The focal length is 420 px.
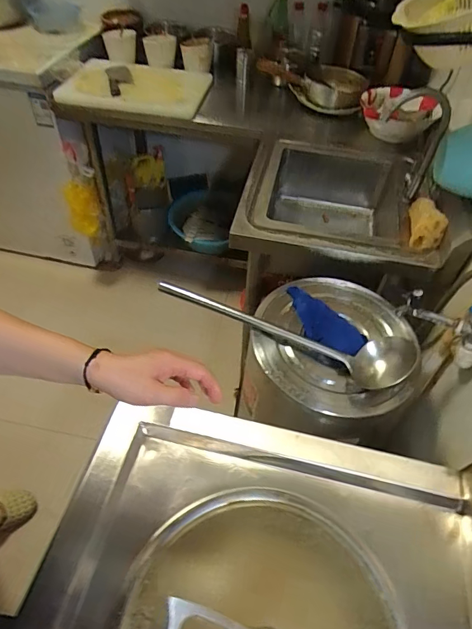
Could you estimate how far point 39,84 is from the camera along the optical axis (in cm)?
120.9

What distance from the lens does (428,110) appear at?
1116 millimetres

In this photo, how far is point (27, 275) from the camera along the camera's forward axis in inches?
71.46

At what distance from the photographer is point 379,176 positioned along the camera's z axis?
1.175m

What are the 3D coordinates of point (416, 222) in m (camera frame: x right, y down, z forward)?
(0.399, -0.205, 0.926)

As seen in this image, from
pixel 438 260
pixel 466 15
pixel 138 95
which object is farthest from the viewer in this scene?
pixel 138 95

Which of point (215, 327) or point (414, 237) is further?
point (215, 327)

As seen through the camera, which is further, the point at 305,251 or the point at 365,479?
the point at 305,251

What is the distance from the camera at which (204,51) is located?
4.356ft

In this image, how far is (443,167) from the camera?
885 millimetres

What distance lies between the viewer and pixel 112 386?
0.417 m

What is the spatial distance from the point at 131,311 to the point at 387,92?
1.279 meters

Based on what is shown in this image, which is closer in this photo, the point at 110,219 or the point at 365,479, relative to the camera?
the point at 365,479

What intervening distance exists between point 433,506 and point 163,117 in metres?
1.153

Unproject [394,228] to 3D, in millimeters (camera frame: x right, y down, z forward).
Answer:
(465, -253, 1228)

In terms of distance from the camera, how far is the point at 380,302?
87.6cm

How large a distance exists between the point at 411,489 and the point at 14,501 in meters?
1.099

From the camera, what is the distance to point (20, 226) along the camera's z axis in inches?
65.85

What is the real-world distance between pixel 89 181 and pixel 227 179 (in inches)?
22.69

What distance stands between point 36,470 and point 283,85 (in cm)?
141.6

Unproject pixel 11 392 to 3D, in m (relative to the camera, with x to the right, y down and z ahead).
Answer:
(-0.762, 0.267, 1.422)

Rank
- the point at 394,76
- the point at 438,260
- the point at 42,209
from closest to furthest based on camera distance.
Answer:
the point at 438,260 < the point at 394,76 < the point at 42,209

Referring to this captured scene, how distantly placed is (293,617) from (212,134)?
3.656 feet
